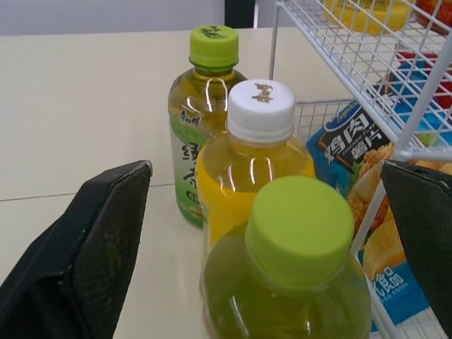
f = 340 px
Question: Which image half, right or left, should the arm drop a lid in so it is on the other side from the lime cap at (300, 228)?
a. left
b. right
Answer: a. left

Question: In the OpenGL convention, where the camera looks down the negative z axis, which object has the more negative z value, the lime cap at (300, 228) or the white screw cap at (260, 104)?
a. the white screw cap
b. the lime cap
Answer: a. the white screw cap

